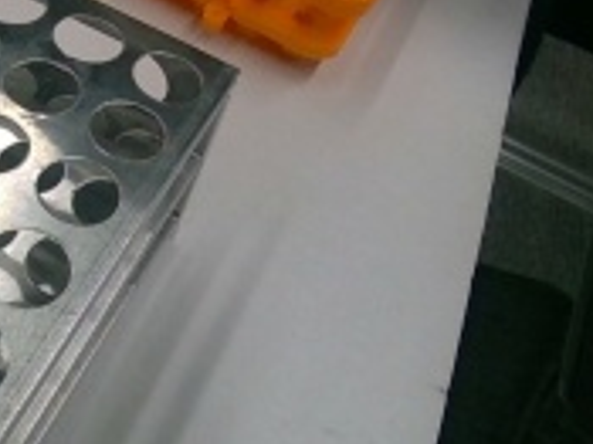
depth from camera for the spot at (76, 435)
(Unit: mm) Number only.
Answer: 198
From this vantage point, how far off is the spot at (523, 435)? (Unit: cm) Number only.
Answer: 39
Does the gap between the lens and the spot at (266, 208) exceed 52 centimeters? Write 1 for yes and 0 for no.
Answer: 0
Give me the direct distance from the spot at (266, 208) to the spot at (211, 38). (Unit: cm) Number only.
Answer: 9
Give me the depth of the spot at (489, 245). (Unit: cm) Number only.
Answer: 128
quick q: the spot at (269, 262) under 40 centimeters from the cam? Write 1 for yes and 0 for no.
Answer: 1
